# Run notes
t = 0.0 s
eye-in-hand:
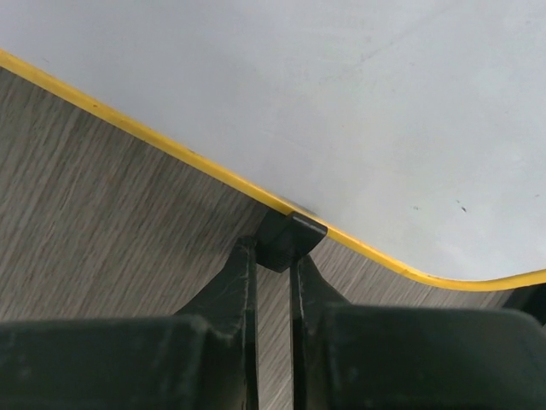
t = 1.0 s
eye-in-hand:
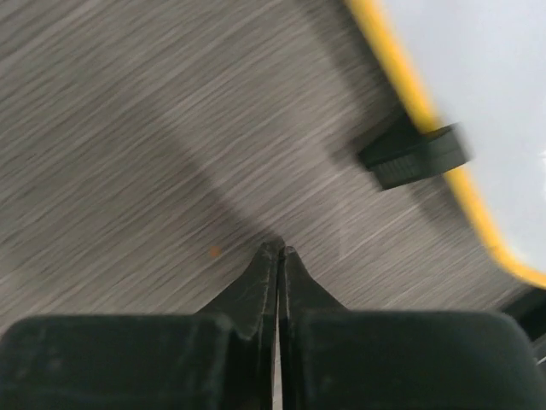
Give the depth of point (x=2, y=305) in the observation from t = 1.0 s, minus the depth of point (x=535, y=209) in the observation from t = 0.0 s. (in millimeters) -23 mm
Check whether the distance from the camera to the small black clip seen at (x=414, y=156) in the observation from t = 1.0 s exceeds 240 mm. Nope
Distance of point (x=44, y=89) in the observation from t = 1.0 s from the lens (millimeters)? ~121 mm
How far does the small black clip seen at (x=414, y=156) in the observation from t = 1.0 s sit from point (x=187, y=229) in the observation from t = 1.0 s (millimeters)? ~87 mm
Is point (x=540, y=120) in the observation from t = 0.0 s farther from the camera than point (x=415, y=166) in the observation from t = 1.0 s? Yep
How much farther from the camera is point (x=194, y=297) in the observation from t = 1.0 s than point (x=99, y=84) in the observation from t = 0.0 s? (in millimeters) 24 mm
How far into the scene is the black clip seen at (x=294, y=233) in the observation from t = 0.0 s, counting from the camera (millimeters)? ~138 mm
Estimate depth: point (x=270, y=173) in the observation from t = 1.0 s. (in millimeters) ~141 mm
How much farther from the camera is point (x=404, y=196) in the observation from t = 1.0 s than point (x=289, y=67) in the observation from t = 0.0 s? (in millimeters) 22 mm
